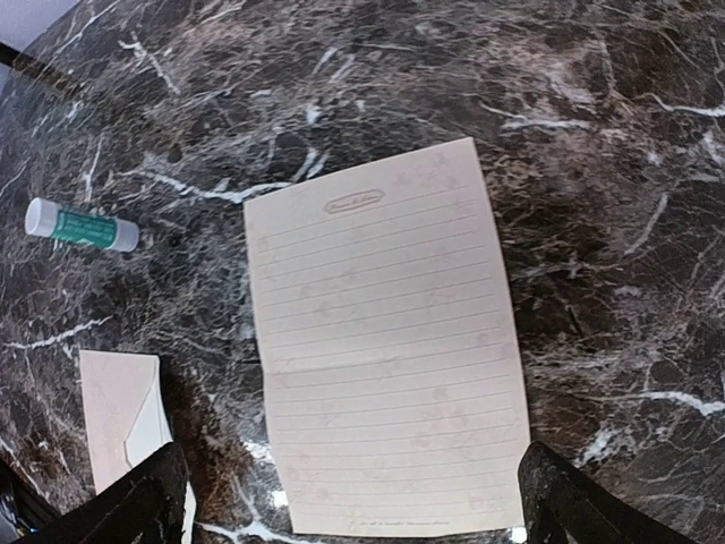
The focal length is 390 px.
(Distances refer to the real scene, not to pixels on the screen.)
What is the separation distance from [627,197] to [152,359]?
0.311 m

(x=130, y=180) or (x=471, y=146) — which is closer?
(x=471, y=146)

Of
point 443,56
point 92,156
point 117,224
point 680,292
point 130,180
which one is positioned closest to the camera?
point 680,292

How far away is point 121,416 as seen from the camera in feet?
0.840

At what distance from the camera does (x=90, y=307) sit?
28.3cm

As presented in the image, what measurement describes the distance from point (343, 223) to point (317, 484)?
0.148 metres

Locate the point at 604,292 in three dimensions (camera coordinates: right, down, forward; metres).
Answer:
(0.122, 0.010, 0.160)

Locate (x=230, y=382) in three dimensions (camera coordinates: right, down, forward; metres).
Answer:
(-0.075, 0.067, 0.225)

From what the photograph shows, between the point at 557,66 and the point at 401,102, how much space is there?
9.4 centimetres

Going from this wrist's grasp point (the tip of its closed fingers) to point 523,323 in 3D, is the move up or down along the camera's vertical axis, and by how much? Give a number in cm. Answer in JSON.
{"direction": "up", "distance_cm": 2.8}

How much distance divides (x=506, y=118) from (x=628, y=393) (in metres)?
0.154

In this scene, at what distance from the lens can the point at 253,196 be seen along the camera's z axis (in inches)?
9.11

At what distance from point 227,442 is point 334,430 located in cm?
7.8

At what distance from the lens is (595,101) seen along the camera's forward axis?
0.549 feet

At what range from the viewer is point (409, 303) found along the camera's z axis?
192mm

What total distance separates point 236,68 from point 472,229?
204 millimetres

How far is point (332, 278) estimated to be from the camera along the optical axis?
8.16 inches

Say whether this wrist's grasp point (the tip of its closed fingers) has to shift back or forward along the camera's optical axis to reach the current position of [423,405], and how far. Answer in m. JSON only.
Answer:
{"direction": "forward", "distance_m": 0.090}

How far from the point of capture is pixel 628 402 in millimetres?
150

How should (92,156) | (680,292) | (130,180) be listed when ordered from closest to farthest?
1. (680,292)
2. (130,180)
3. (92,156)

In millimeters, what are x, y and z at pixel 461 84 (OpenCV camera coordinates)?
(61, -105, 194)

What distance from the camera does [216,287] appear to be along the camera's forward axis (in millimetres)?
234

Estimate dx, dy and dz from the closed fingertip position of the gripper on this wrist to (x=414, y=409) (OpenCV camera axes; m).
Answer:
(0.031, 0.017, 0.091)

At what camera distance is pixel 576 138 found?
17.0cm

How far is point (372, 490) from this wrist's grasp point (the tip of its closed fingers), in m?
0.115

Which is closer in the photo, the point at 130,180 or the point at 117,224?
the point at 117,224

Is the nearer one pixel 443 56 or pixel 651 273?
pixel 651 273
